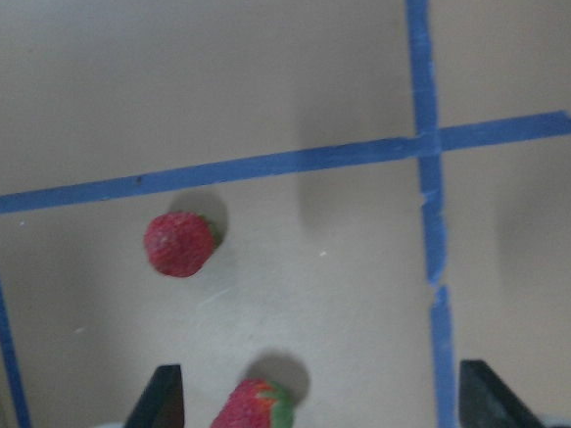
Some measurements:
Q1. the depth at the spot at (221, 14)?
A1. About 0.202 metres from the camera.

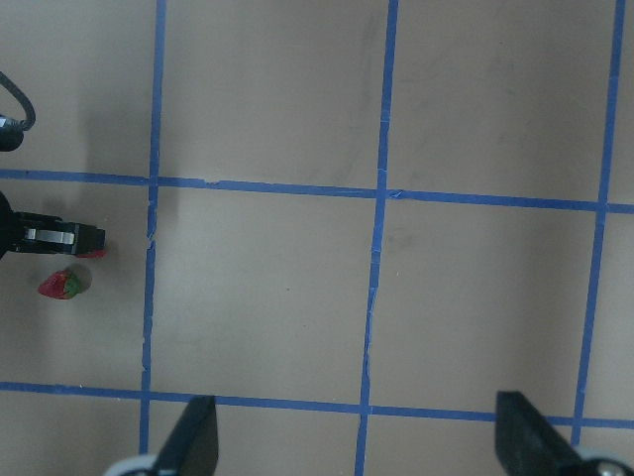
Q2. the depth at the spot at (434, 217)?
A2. About 0.490 metres from the camera.

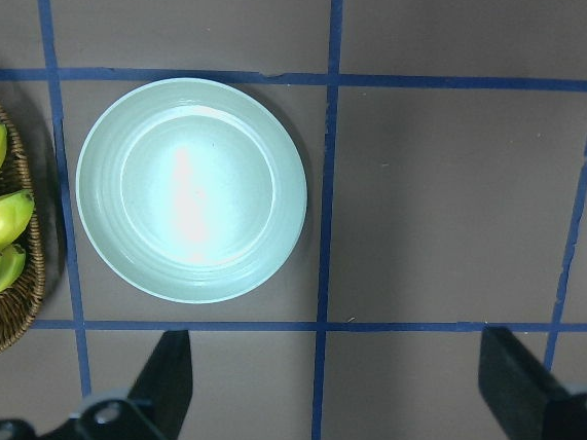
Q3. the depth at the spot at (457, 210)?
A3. About 0.446 metres from the camera.

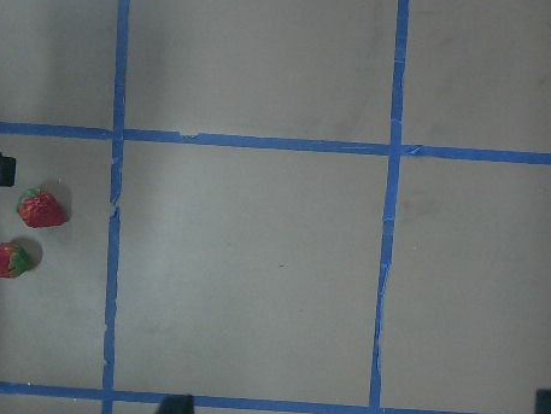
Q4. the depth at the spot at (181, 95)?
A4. About 0.495 metres from the camera.

